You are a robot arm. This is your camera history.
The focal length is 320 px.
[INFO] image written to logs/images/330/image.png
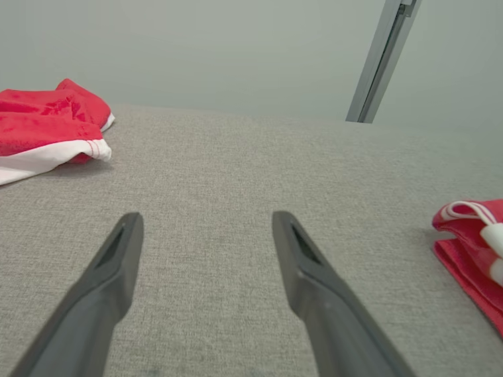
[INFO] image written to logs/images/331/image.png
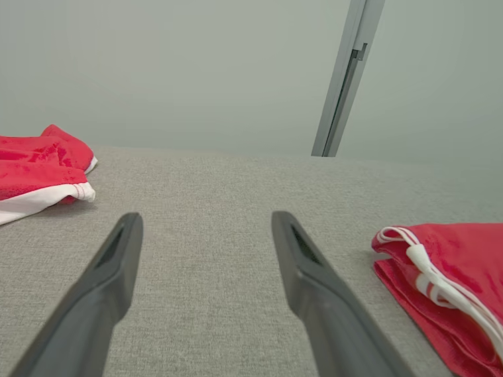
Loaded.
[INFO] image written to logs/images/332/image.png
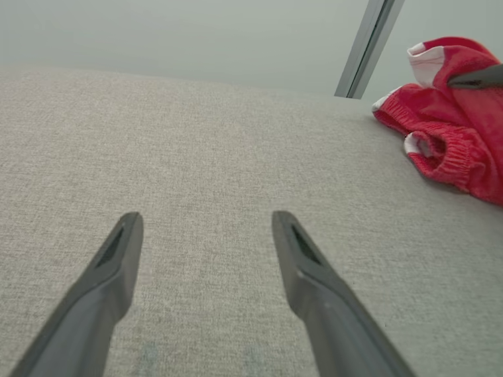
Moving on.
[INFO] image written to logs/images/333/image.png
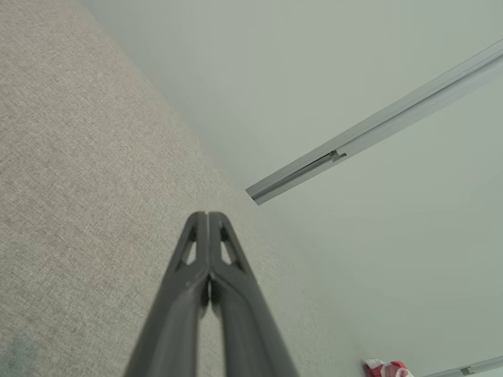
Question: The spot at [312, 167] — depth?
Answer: 0.838 meters

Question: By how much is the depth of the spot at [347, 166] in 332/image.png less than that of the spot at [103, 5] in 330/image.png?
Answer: 0.316 meters

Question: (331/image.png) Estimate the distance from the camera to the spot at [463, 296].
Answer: 0.219 meters

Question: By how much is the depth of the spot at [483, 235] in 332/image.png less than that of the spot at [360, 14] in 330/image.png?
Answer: 0.406 meters

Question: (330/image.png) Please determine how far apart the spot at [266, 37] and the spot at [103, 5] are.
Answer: 0.325 meters

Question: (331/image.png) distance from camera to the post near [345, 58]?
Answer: 0.738 meters

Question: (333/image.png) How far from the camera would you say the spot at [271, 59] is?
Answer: 0.691 meters

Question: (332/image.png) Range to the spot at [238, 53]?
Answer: 0.691 meters

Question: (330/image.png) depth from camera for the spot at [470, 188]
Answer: 0.320 meters

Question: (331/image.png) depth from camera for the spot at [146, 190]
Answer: 0.338 meters

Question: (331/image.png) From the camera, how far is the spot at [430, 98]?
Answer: 0.812 meters

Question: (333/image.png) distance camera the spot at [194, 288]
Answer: 0.074 meters

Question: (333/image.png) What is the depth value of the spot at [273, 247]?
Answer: 0.458 meters

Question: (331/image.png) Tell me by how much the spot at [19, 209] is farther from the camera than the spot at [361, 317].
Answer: 0.201 meters

